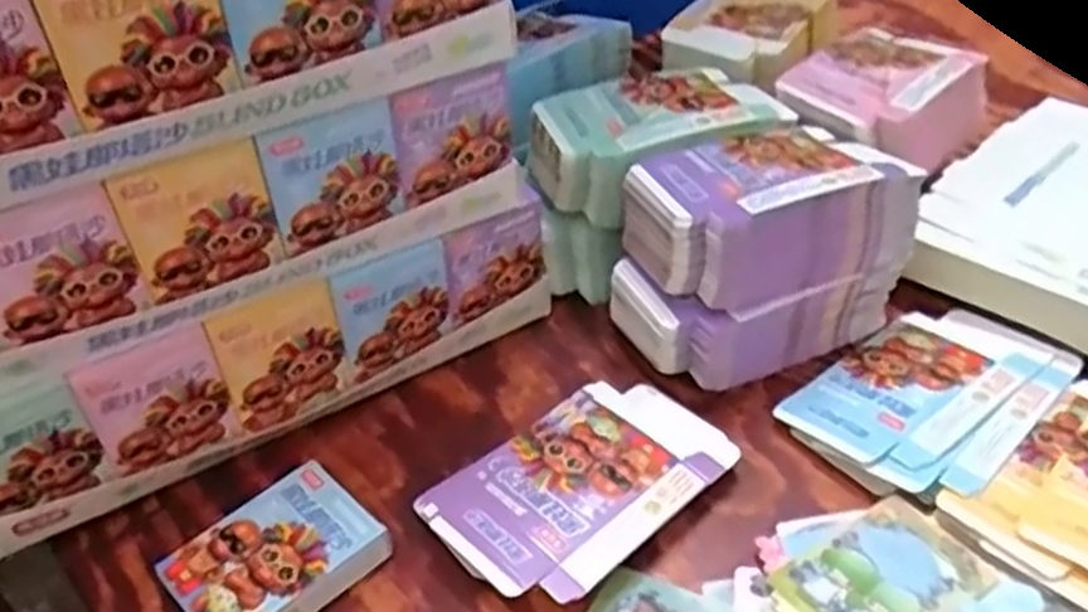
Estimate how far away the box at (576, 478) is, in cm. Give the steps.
Edges: (469, 573), (671, 398)
Physical size ≈ 14.0 cm
Size in the image = √((671 − 469)² + (573 − 398)²) = 267 px
Focal length ≈ 940 px
Distance = focal length × physical size ÷ size in the image = 940 × 14.0 ÷ 267 = 49.3 cm
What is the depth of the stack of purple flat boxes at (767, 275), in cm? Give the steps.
Edges: (615, 264), (905, 264)
Physical size ≈ 17.1 cm
Size in the image = 905 − 615 = 290 px
Distance = focal length × physical size ÷ size in the image = 940 × 17.1 ÷ 290 = 55.4 cm
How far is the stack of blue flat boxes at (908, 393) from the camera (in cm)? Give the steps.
Edges: (992, 320), (855, 481)
Physical size ≈ 11.8 cm
Size in the image = √((992 − 855)² + (481 − 320)²) = 211 px
Distance = focal length × physical size ÷ size in the image = 940 × 11.8 ÷ 211 = 52.6 cm
